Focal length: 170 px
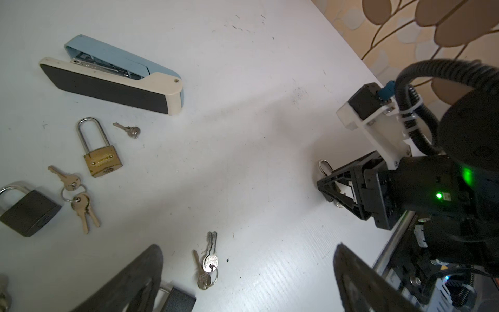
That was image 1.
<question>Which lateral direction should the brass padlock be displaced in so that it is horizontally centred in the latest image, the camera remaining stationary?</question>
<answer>right</answer>
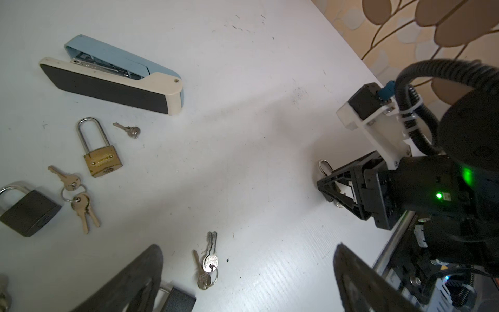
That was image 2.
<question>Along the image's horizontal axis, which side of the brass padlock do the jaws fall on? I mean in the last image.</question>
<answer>right</answer>
